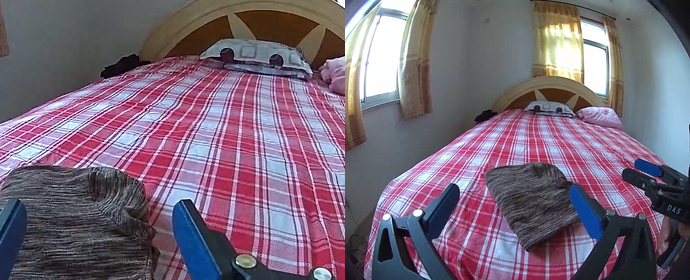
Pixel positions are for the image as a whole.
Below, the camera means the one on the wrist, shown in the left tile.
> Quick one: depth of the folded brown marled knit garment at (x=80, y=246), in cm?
Approximately 25.1 centimeters.
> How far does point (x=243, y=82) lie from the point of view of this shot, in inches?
The depth is 47.2 inches.
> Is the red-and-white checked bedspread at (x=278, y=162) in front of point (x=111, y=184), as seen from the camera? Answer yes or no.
no
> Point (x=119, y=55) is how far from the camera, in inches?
Roughly 79.6 inches from the viewpoint.
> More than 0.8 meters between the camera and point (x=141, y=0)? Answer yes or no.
yes
